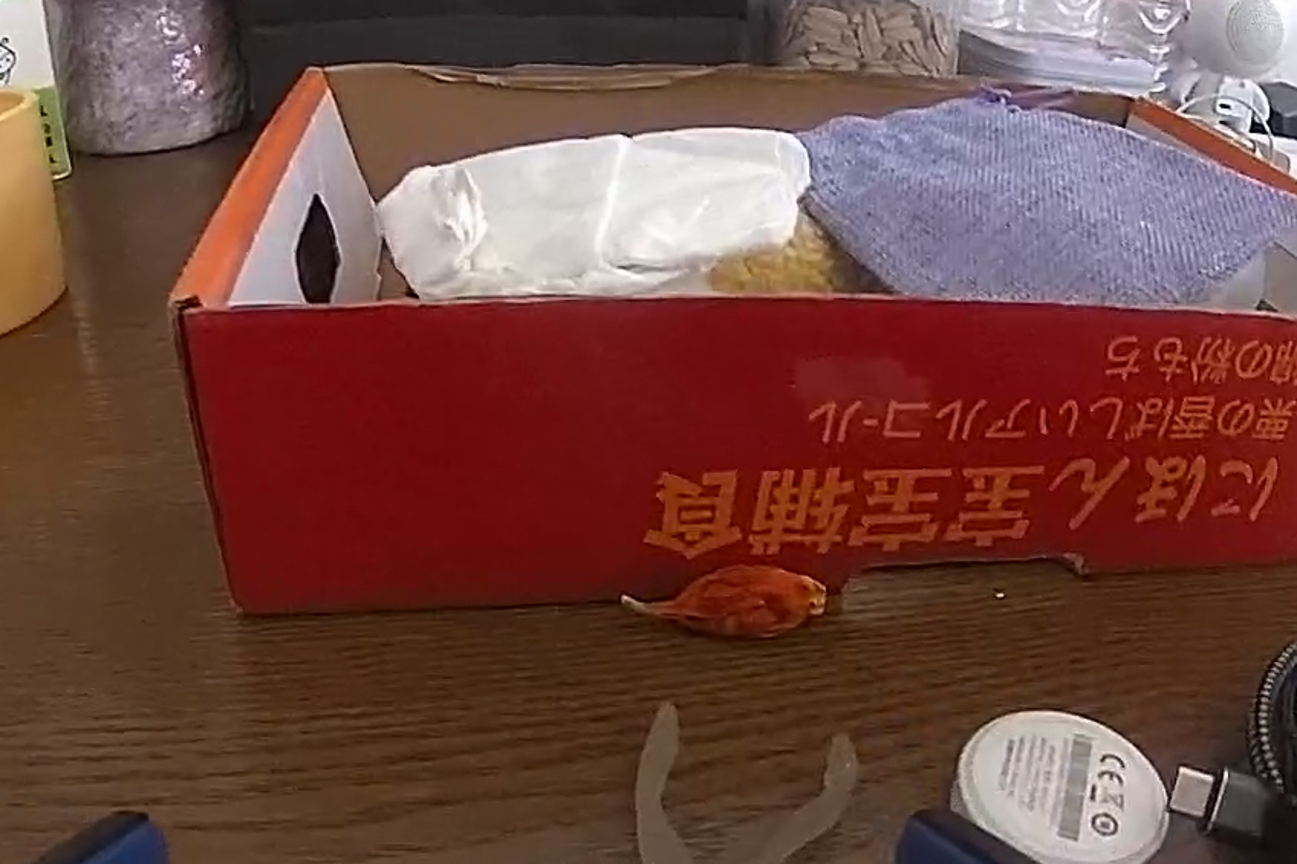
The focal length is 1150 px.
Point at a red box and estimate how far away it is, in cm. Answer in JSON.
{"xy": [843, 433], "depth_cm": 21.4}
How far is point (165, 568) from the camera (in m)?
0.252
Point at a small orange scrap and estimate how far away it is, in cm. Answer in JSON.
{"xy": [739, 598], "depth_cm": 22.5}
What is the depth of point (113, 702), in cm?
21.6
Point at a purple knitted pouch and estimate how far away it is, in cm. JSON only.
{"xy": [1043, 213], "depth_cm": 25.8}
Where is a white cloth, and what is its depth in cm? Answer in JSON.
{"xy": [601, 233], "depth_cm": 25.1}
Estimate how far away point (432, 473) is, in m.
0.215
